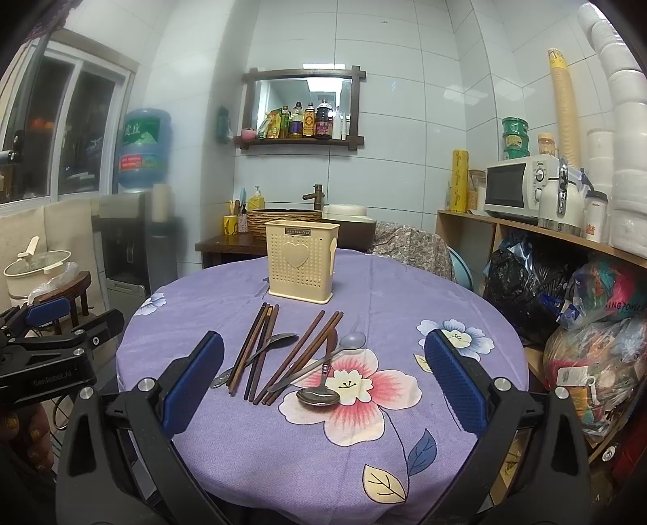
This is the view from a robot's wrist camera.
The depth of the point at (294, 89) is 128 cm.
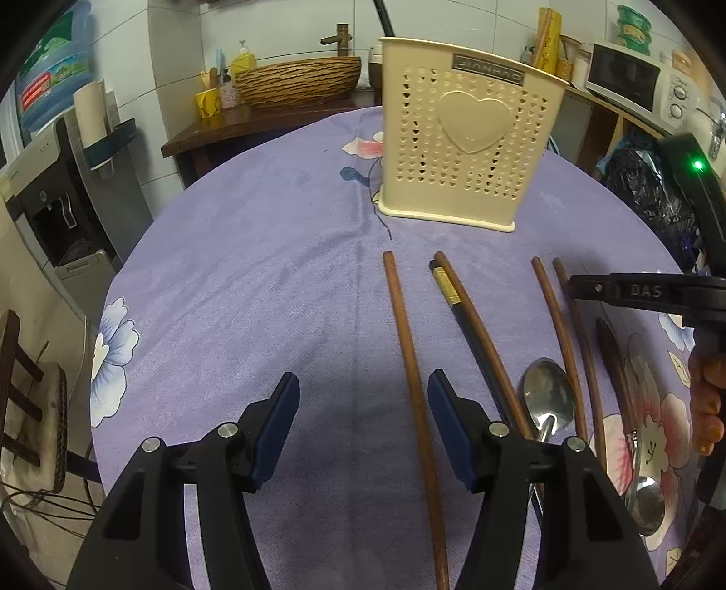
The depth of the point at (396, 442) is 12 cm.
